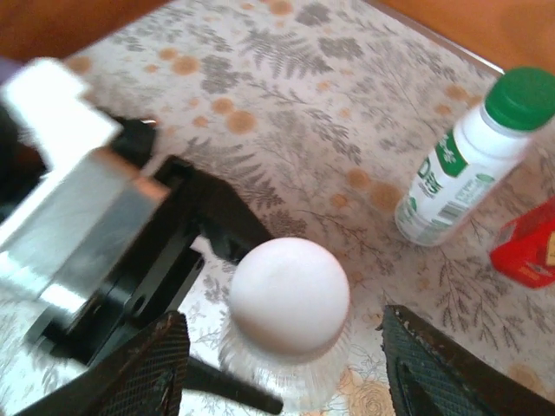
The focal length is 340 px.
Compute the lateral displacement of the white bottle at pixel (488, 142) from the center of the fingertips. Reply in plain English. In the left-right direction, the white bottle at pixel (488, 142) is displaced from the claw by 5.5 in to the right.
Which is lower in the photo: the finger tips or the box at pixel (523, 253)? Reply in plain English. The finger tips are lower in the photo.
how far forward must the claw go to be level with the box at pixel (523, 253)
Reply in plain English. Along the tool axis, the box sits beyond the tool tip by 7.4 in.
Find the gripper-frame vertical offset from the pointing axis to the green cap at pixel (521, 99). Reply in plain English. From the hand camera's perspective, the green cap at pixel (521, 99) is offset from the gripper centerline by 1.6 in up.
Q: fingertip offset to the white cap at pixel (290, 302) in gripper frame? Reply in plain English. The three-part move needed to put the fingertips on the white cap at pixel (290, 302) is 0.1 in to the right, 0.1 in up and 0.3 in forward.
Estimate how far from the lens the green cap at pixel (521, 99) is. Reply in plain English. The range from the camera to the green cap at pixel (521, 99) is 7.9 in.
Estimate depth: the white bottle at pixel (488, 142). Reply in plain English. In camera coordinates, the white bottle at pixel (488, 142) has a depth of 8.9 in.
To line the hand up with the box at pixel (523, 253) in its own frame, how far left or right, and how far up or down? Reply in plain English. In the gripper's frame, pointing the fingers straight at the box at pixel (523, 253) calls for a shift of 8.8 in to the right and 4.0 in down.
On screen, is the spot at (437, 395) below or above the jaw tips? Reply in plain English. The spot at (437, 395) appears below the jaw tips in the picture.
